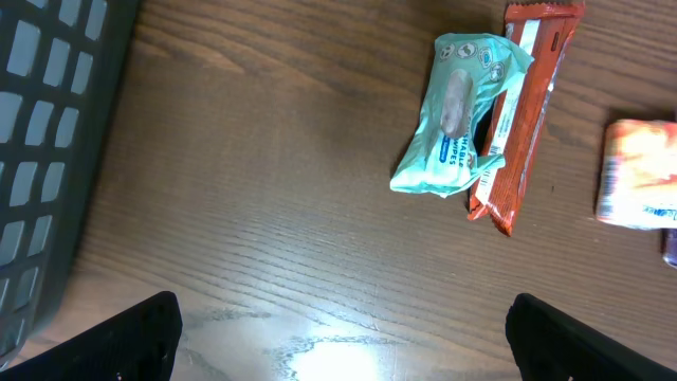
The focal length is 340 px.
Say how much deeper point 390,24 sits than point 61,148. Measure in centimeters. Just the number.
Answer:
4.6
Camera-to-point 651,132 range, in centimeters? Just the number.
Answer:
23.6
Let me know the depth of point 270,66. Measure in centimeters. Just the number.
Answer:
26.4
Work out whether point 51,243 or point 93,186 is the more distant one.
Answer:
point 93,186
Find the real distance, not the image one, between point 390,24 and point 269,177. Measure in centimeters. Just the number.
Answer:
15.0
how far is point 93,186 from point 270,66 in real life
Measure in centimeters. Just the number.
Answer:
16.9
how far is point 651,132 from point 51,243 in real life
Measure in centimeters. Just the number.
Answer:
42.1
